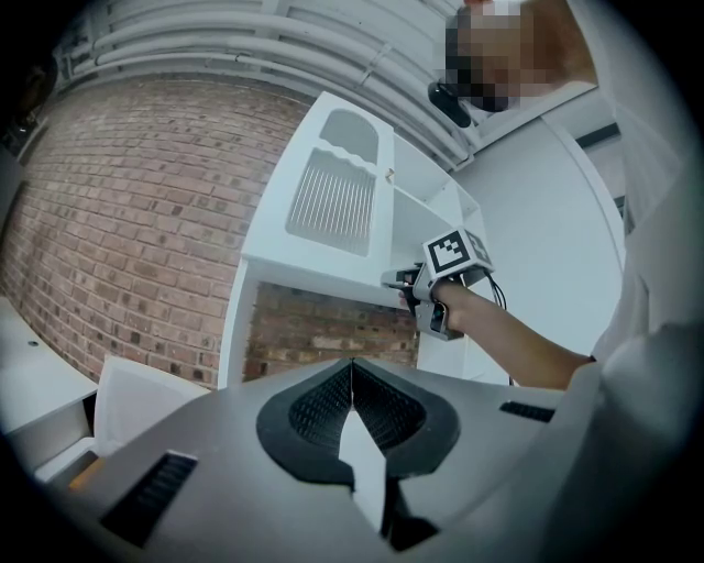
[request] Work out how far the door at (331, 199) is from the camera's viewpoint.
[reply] 34.4cm
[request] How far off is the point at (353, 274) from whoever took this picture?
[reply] 32.6cm
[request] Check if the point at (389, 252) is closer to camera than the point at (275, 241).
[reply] nope
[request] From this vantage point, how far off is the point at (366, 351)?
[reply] 68.0cm
